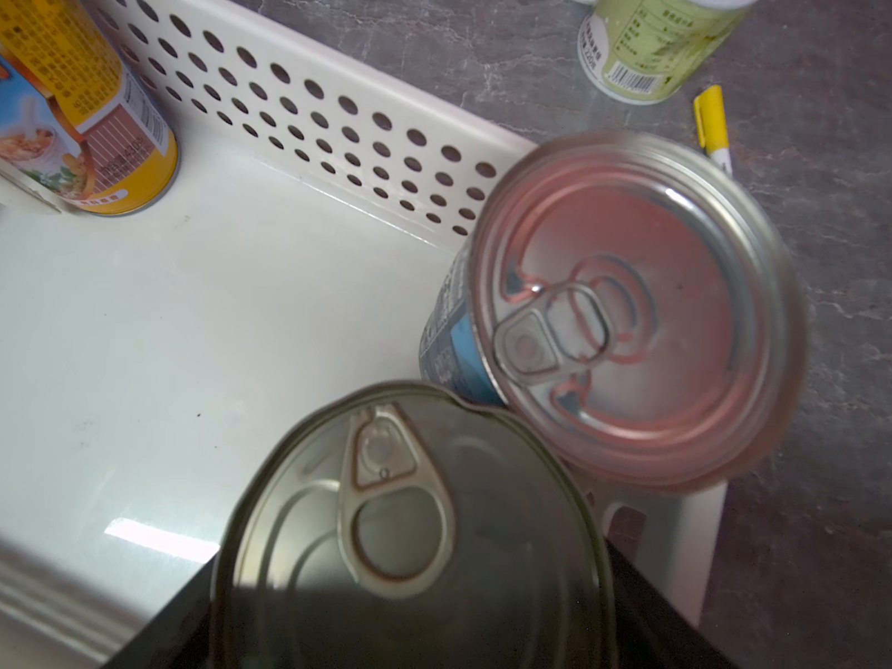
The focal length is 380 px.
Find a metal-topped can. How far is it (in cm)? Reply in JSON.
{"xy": [617, 316], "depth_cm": 9.5}
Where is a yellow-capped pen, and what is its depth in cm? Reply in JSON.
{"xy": [710, 117], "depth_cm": 23.4}
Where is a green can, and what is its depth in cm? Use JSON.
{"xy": [647, 43], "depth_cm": 20.9}
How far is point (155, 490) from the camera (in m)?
0.177
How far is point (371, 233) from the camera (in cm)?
20.9
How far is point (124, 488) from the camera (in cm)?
17.6
